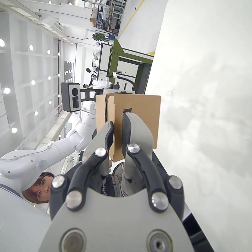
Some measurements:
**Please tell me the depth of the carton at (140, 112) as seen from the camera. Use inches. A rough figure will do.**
6 in.

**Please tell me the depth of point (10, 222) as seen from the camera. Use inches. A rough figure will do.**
8 in.

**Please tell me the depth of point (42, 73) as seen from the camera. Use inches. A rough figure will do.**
191 in.

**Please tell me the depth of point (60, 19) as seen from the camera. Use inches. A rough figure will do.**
160 in.

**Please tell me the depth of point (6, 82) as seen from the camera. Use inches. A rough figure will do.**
134 in.

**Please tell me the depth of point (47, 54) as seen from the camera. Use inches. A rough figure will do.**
195 in.

